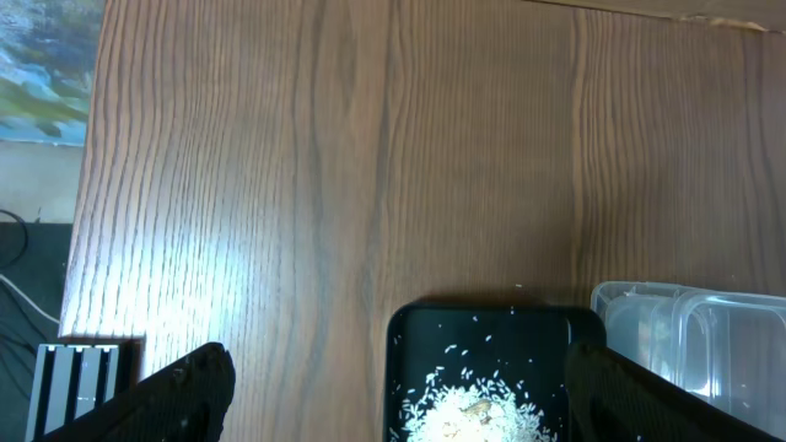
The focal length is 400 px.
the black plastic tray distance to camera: 0.369 m
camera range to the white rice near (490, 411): 0.357 m
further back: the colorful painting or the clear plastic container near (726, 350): the colorful painting
